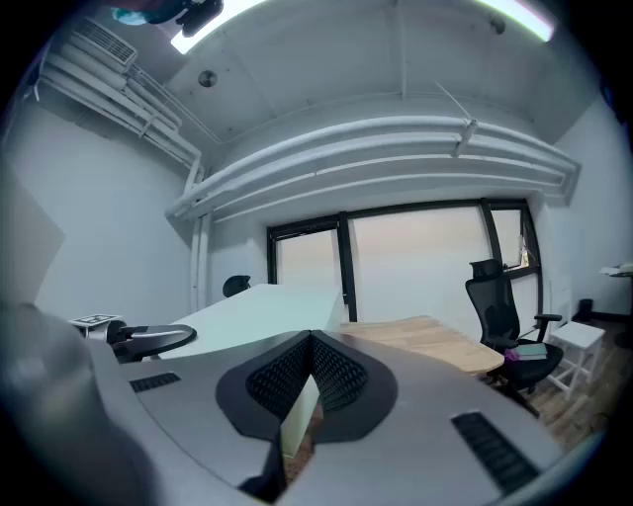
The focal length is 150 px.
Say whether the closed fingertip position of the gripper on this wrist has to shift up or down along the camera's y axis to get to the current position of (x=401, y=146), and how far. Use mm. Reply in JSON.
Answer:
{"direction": "up", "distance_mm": 863}

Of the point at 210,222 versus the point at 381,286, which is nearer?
the point at 381,286

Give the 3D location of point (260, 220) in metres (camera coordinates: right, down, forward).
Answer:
(-0.616, -0.389, 1.591)

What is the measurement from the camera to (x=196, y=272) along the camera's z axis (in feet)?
4.70

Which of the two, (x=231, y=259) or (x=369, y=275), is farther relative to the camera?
(x=231, y=259)

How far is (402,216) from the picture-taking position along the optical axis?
1385mm

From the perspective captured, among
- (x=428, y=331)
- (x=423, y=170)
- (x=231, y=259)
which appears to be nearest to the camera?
(x=428, y=331)

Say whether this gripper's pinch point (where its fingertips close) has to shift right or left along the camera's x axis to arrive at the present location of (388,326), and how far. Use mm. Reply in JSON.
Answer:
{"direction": "right", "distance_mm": 484}

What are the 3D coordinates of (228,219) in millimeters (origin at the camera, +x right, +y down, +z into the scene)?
(-1051, -435, 1642)

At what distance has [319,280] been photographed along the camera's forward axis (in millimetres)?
1537

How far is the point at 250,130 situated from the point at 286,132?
57.5 centimetres

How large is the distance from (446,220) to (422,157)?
2.267ft

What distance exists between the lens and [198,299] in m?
1.37

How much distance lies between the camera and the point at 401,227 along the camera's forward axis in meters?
1.37

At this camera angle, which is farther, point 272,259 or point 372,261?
point 272,259

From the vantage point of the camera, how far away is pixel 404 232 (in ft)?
4.46

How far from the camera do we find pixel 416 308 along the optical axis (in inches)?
48.24

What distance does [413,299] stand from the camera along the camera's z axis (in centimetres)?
124.6

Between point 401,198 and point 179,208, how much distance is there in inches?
91.50

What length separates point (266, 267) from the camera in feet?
5.38

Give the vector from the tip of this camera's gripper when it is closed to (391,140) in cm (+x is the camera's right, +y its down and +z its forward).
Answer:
(55.7, -89.5, 76.3)

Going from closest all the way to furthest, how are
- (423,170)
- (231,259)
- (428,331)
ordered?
(428,331)
(423,170)
(231,259)

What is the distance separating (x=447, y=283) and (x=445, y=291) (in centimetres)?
7.9

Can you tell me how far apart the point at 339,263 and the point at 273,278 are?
0.75 m

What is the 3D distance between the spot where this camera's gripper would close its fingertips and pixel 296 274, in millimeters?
1536

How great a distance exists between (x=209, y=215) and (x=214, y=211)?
0.08 meters

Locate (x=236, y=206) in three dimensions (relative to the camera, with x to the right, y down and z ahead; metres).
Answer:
(-0.896, -0.565, 1.541)
